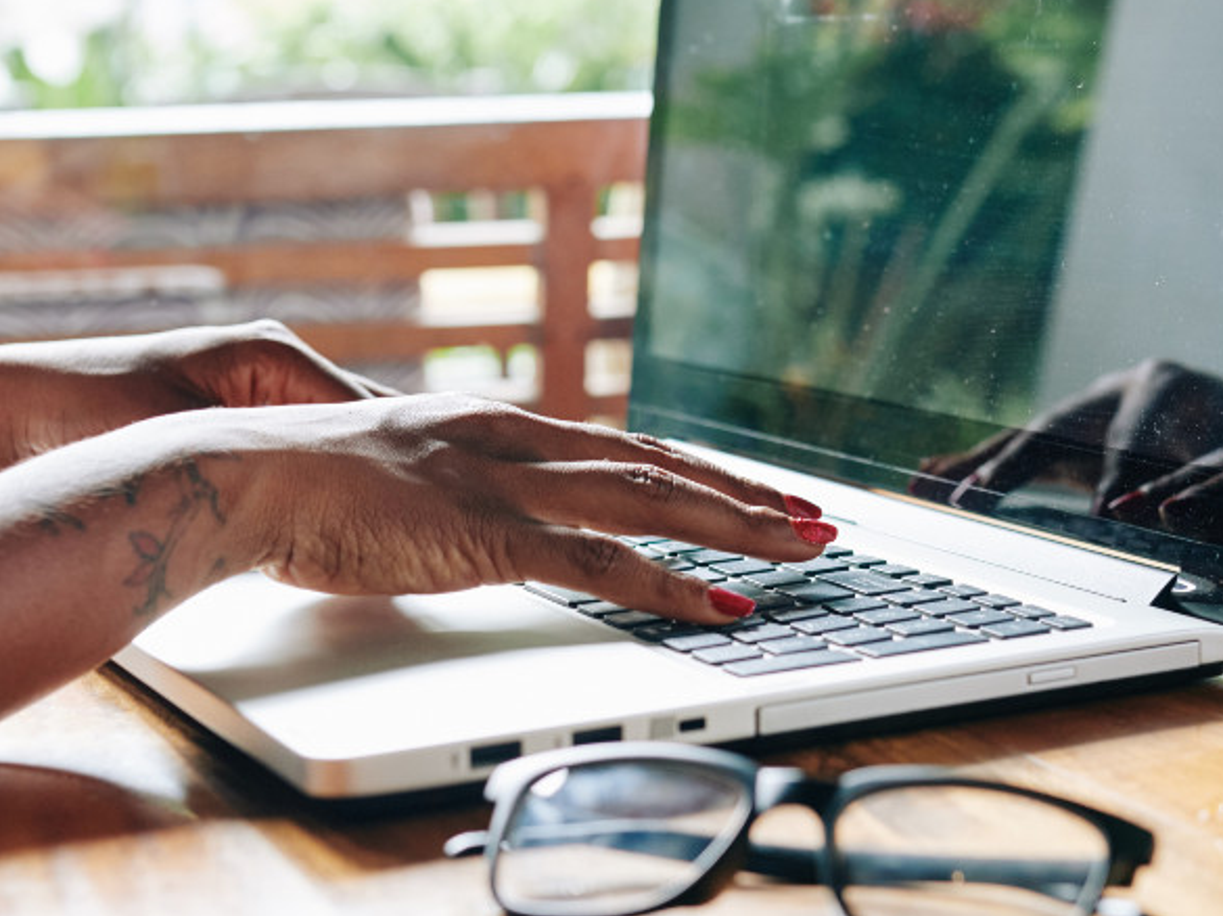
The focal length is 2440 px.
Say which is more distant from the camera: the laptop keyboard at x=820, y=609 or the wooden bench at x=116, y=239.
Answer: wooden bench
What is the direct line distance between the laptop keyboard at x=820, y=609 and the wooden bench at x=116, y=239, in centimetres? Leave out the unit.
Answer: 133.6
